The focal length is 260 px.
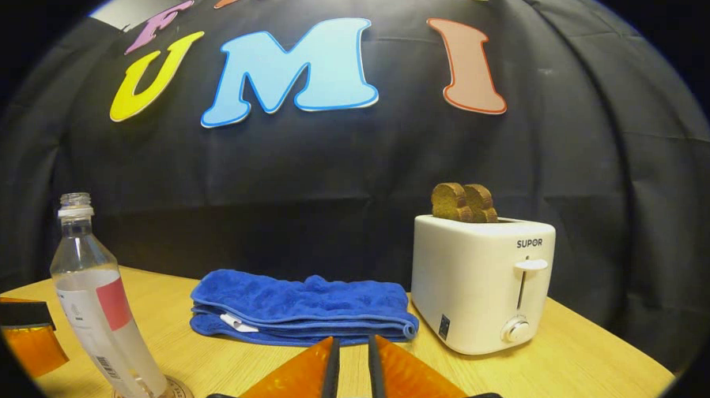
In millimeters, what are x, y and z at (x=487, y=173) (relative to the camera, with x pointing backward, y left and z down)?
(-446, -258, -65)

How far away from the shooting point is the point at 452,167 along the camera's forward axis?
1.462ft

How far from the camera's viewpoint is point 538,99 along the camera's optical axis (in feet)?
1.47

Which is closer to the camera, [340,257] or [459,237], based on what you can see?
[459,237]

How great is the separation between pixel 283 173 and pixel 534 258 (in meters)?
0.40

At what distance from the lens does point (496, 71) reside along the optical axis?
463 mm

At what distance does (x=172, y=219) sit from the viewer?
43.5cm

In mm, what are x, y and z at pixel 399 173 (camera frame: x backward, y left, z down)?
(-441, -77, -54)

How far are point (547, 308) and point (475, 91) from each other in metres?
0.49

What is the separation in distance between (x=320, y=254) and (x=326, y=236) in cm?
4.0

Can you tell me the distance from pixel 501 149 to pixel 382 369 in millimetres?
504

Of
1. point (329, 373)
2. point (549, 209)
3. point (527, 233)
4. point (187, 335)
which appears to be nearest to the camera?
point (329, 373)

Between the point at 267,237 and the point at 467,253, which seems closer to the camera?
the point at 467,253

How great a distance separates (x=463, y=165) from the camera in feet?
1.46

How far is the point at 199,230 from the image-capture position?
43.6cm

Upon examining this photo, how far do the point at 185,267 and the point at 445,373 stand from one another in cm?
53.4

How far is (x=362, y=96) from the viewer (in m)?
0.44

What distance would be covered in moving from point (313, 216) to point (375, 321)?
0.24 meters

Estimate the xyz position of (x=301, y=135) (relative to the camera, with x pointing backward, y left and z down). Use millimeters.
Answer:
(-436, 95, -131)

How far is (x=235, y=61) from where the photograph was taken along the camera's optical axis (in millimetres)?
451

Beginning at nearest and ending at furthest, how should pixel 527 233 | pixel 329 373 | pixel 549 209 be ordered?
1. pixel 329 373
2. pixel 527 233
3. pixel 549 209

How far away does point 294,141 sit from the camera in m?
0.44
